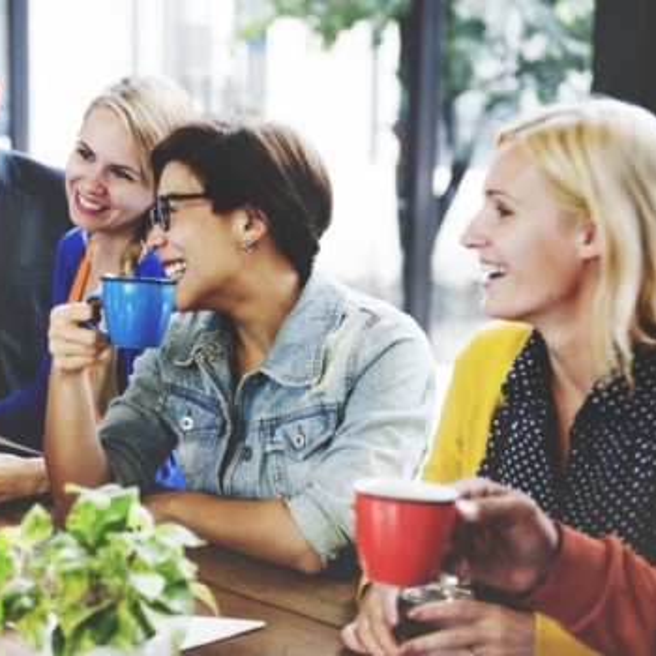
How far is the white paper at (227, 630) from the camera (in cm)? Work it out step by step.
Opposite edges: (181, 644), (265, 622)
True size ≈ 10.2 cm
Apparent size = √((265 − 181)² + (644 − 622)²) = 87 px
Focal length ≈ 1160 px
Distance = focal length × true size ÷ apparent size = 1160 × 10.2 ÷ 87 = 136.0 cm
